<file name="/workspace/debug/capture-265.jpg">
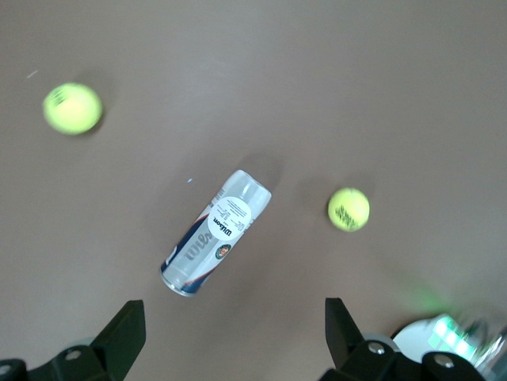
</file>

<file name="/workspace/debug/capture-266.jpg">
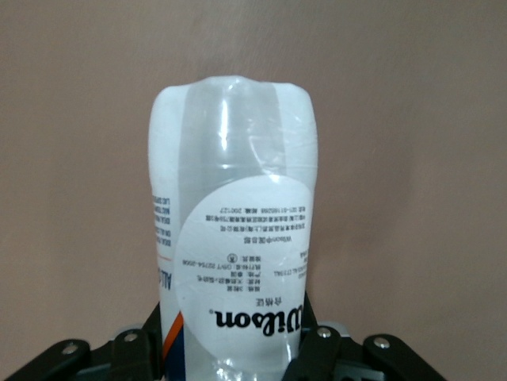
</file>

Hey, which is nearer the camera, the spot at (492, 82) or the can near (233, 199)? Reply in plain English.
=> The can near (233, 199) is in front.
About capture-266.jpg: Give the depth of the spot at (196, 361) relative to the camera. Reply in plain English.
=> I'd estimate 10.8cm.
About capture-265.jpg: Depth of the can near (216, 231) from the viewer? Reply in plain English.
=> Approximately 46.9cm.
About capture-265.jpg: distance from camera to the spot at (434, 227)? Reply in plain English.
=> It's roughly 59.5cm from the lens.
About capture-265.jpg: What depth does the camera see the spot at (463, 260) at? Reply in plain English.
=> Somewhere near 61.7cm.
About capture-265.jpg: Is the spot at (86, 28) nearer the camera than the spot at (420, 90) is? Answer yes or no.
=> yes
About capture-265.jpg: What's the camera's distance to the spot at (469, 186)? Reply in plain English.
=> It's 58.7cm away.
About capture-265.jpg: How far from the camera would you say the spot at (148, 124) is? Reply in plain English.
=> Around 49.3cm.
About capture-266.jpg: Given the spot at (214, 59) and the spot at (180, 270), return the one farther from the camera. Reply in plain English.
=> Looks like the spot at (214, 59).
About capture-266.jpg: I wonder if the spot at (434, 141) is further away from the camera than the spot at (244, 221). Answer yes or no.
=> yes
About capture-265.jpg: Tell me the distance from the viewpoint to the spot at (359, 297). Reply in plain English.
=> 60.3cm, roughly.
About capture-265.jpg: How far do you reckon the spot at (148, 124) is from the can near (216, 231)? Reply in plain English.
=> Close to 20.6cm.
